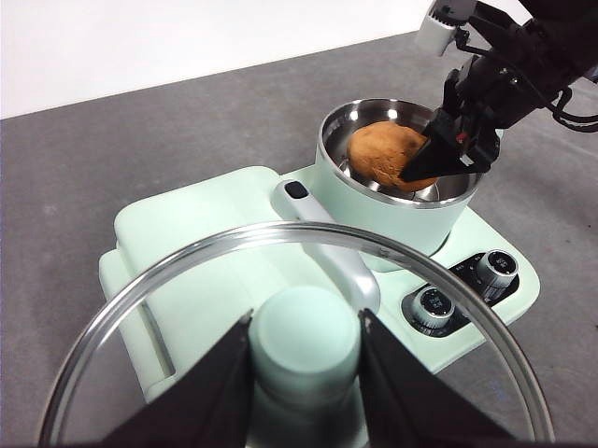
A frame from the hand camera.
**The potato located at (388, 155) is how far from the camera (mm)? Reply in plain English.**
Relative to the camera, the potato located at (388, 155) sits at a depth of 397 millimeters.

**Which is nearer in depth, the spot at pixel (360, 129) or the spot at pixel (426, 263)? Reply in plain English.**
Of the spot at pixel (360, 129) and the spot at pixel (426, 263), the one in front from the camera's view is the spot at pixel (426, 263).

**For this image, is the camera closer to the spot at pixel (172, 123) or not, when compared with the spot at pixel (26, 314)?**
no

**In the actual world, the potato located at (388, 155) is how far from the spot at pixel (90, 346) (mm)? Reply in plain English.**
The Euclidean distance from the potato located at (388, 155) to the spot at pixel (90, 346) measures 312 millimeters.

